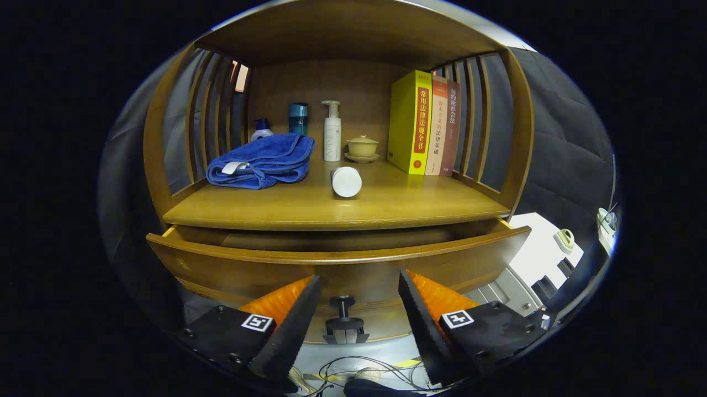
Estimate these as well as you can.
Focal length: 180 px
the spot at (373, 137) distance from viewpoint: 48.4 centimetres
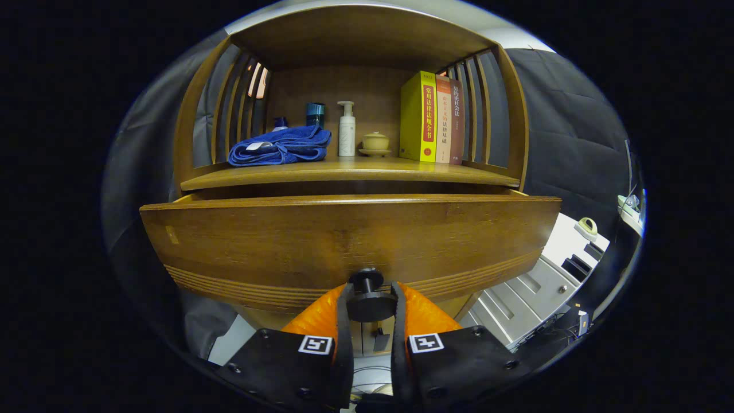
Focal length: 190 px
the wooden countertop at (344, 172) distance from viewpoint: 20.0 centimetres
